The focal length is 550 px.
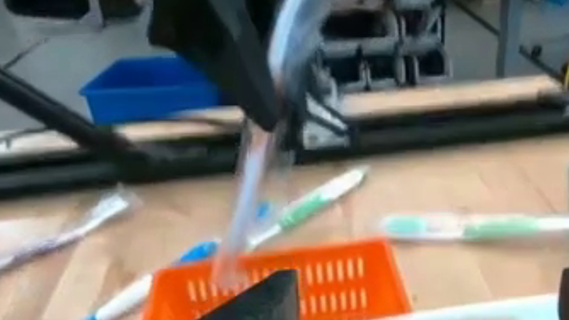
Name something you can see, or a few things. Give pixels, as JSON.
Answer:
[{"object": "held toothbrush", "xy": [249, 191]}]

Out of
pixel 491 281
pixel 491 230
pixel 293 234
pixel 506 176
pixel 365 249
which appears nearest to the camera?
pixel 365 249

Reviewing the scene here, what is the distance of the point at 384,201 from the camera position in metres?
0.51

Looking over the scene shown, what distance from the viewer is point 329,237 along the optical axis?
0.47 metres

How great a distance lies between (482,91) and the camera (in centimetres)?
69.2

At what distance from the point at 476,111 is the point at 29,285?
1.548 ft

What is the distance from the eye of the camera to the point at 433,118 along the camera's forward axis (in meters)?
0.61

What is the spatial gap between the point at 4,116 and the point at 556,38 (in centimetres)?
322.4

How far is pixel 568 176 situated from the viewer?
1.637 ft

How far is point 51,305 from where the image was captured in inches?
17.27

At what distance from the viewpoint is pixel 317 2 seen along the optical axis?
210mm

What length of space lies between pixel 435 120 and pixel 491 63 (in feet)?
8.98

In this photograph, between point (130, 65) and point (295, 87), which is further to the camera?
point (130, 65)

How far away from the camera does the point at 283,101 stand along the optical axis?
22.3cm

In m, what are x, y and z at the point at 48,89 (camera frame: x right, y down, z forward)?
(-1.289, -0.386, 3.331)

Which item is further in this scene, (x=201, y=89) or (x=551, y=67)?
(x=551, y=67)

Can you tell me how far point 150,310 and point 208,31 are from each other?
176mm

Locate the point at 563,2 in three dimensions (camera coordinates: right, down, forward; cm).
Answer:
(190.0, -108.7, 356.4)
